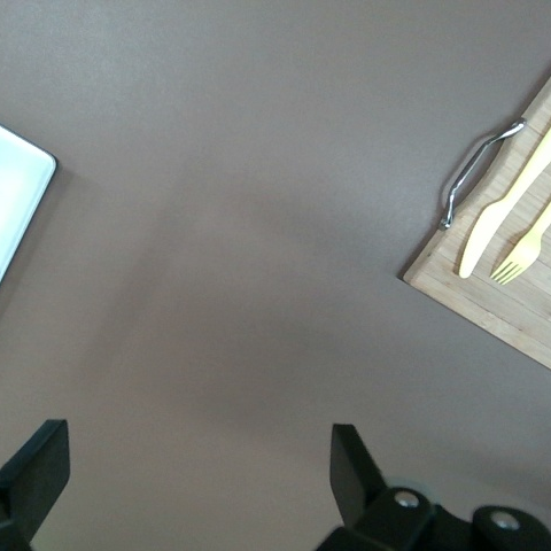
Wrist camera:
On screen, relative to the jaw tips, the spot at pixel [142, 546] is lower.
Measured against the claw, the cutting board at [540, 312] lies right.
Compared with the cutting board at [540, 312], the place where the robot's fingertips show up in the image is lower.
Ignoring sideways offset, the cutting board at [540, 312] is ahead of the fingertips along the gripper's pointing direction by 0.288 m.
